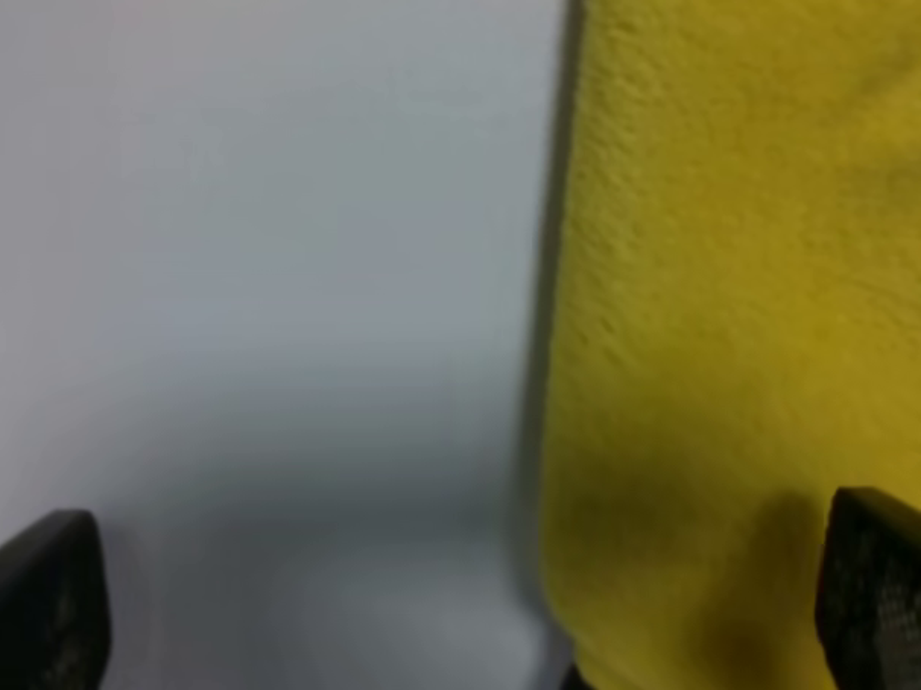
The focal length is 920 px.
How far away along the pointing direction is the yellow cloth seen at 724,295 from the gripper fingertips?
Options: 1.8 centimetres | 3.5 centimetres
1.8 centimetres
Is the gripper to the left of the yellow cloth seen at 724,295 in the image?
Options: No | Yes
Yes
